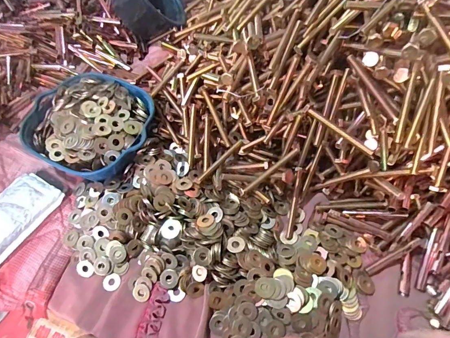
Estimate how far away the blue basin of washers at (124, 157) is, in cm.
51.7
